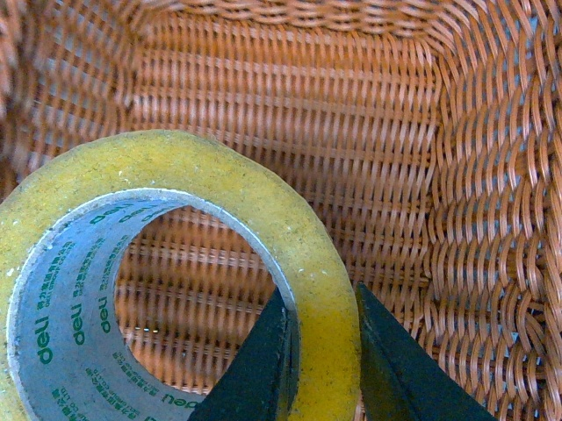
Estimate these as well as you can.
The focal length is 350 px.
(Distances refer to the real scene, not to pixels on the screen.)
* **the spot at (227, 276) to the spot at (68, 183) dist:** 105 mm
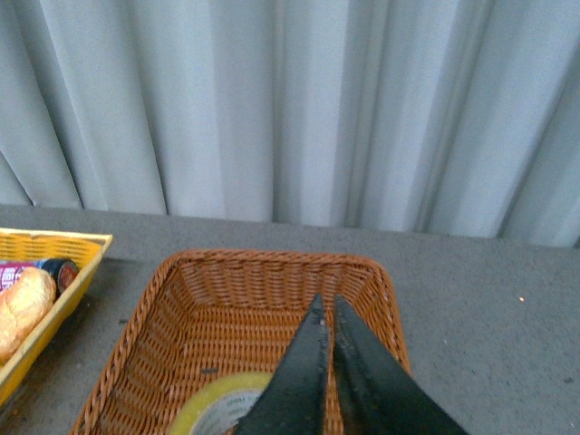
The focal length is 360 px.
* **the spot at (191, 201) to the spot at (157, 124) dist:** 127 mm
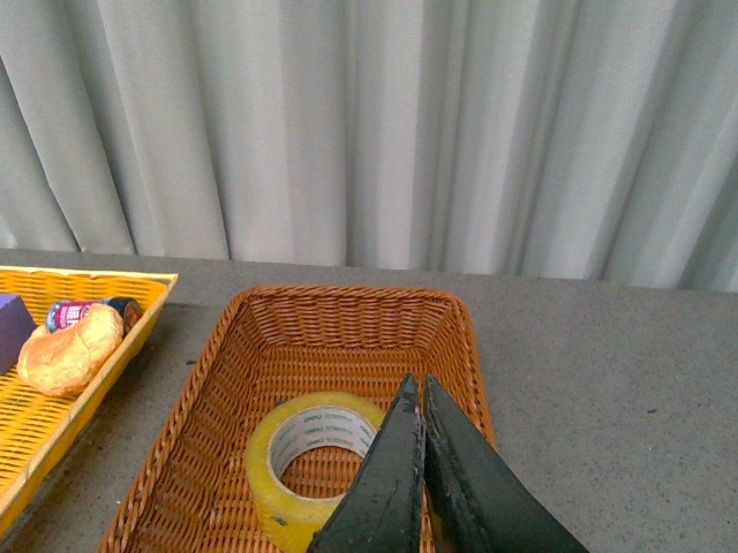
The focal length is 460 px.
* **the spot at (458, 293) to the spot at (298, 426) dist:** 327 mm
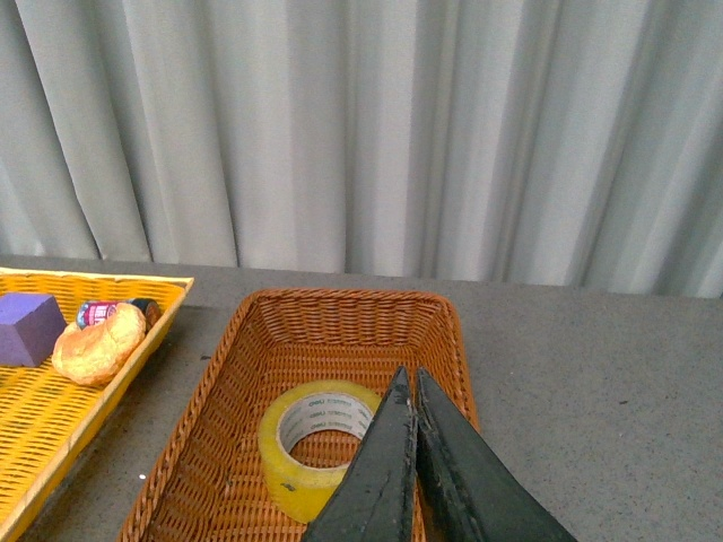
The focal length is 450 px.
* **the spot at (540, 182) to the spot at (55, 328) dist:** 653 mm
